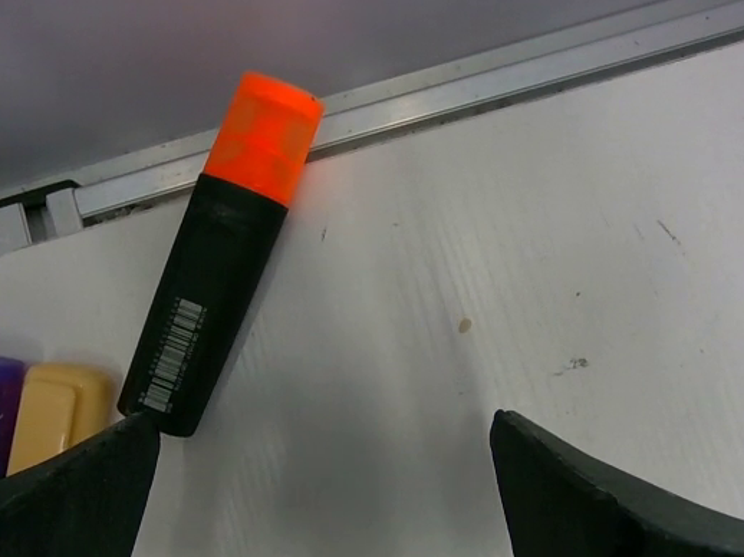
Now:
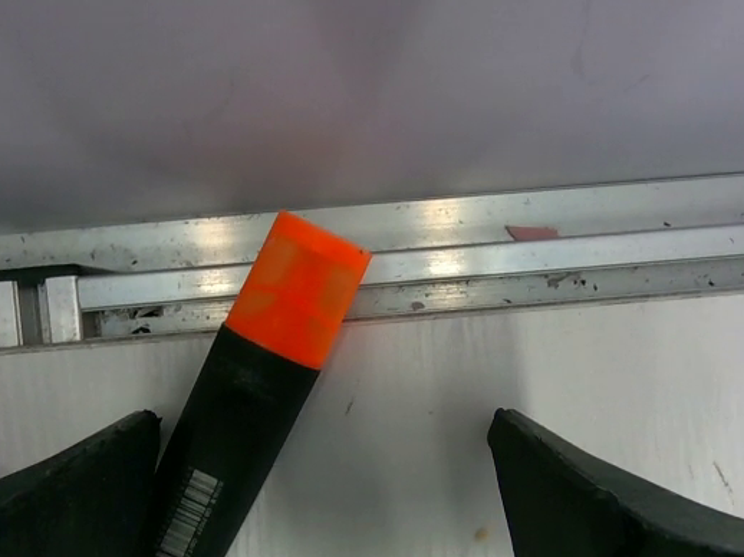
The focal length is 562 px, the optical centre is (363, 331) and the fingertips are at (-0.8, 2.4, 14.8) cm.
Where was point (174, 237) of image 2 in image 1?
[154, 158]
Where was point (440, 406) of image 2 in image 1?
[403, 217]
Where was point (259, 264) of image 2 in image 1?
[228, 120]
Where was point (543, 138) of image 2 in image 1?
out of view
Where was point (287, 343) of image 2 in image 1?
[257, 181]
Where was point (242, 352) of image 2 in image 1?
[218, 190]
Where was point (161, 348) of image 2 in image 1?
[150, 216]
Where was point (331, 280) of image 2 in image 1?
[290, 127]
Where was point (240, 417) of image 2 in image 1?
[220, 246]
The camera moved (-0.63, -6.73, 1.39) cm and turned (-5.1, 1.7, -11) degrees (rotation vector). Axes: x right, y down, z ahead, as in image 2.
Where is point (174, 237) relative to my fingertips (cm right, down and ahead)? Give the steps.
In image 1: (154, 158)
Lens distortion: small
With the camera's turn undone = (154, 158) rotated by (5.1, -1.7, 11) degrees = (171, 59)
Parallax in y = 59 − 237 = -178 px
Pixels from centre = 59 − 331 = -272 px
Depth = (focal length × move down − pixels from centre × move ahead) ÷ parallax = (562 × (-6.73) − (-272) × 1.39) ÷ (-178) = (-3782.26 − (-378.08)) ÷ (-178) = -3404.18 ÷ (-178) = 19.1 cm
Right of the camera = (x − centre x) × depth ÷ focal length = (174 − 363) × 19.1 ÷ 562 = -6.4 cm
Down from the camera = (y − centre y) × depth ÷ focal length = (237 − 331) × 19.1 ÷ 562 = -3.2 cm
Offset = (right, down, depth) − fingertips = (-6.4, -3.2, 19.1) − (-0.8, 2.4, 14.8) = (-5.6, -5.6, 4.3) cm
Between the fingers? no
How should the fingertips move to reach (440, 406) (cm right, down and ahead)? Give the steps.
In image 1: (403, 217)
Lens distortion: small
With the camera's turn undone = (403, 217) rotated by (5.1, -1.7, 11) degrees = (413, 173)
Parallax in y = 173 − 406 = -233 px
Pixels from centre = 173 − 331 = -158 px
Depth = (focal length × move down − pixels from centre × move ahead) ÷ parallax = (562 × (-6.73) − (-158) × 1.39) ÷ (-233) = (-3782.26 − (-219.62)) ÷ (-233) = -3562.64 ÷ (-233) = 15.3 cm
Right of the camera = (x − centre x) × depth ÷ focal length = (440 − 363) × 15.3 ÷ 562 = 2.1 cm
Down from the camera = (y − centre y) × depth ÷ focal length = (406 − 331) × 15.3 ÷ 562 = 2.0 cm
Offset = (right, down, depth) − fingertips = (2.1, 2.0, 15.3) − (-0.8, 2.4, 14.8) = (2.9, -0.4, 0.5) cm
Between the fingers? maybe
